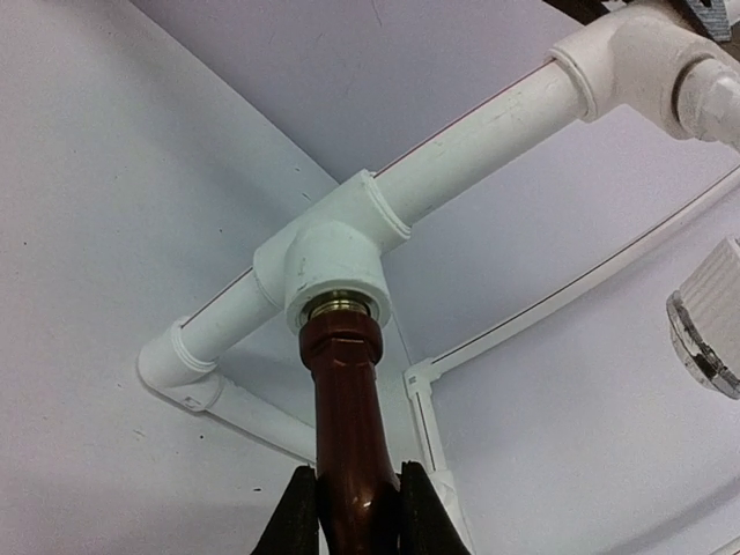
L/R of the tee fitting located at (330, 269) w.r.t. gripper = Left.
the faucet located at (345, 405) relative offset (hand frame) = 0.3in to the left; 0.5in up; 0.6in forward.
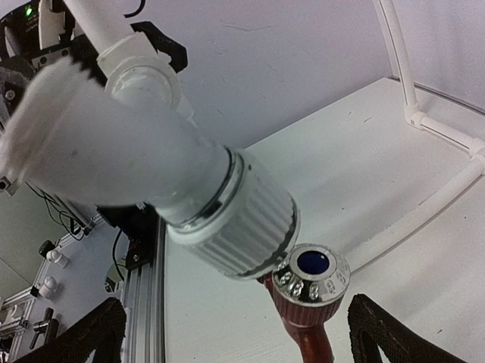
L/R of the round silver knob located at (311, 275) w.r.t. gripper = Right.
